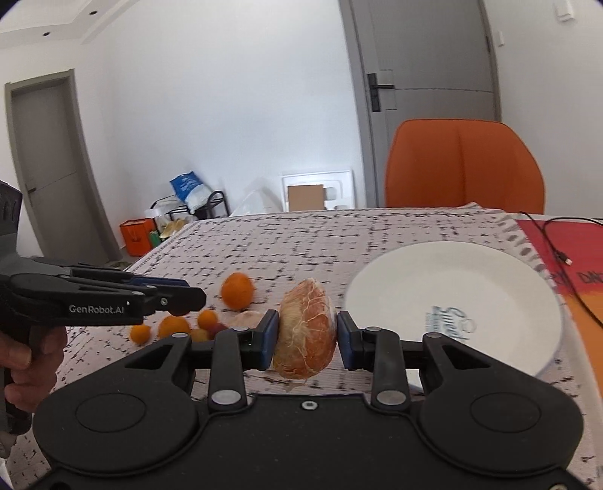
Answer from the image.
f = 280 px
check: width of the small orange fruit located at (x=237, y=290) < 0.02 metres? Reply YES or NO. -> NO
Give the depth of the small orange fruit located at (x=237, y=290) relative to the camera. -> 0.301 metres
